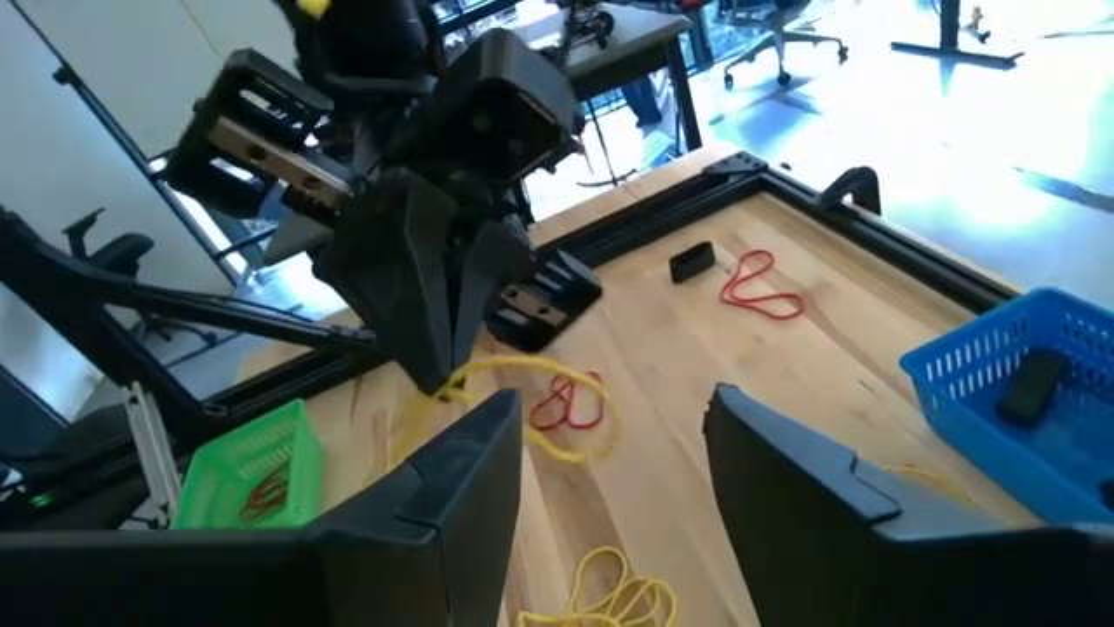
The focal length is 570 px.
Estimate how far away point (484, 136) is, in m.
0.228
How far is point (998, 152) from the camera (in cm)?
208.0
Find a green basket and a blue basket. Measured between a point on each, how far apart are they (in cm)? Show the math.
Green basket: at (272, 450), depth ≈ 56.3 cm
Blue basket: at (946, 366), depth ≈ 35.9 cm
Difference across the image ≈ 54.9 cm
Depth difference = 56.3 - 35.9 = 20.4 cm
Total distance = √(difference across the image² + depth difference²) = √(54.9² + 20.4²) = 58.6 cm
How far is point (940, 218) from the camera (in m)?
1.895
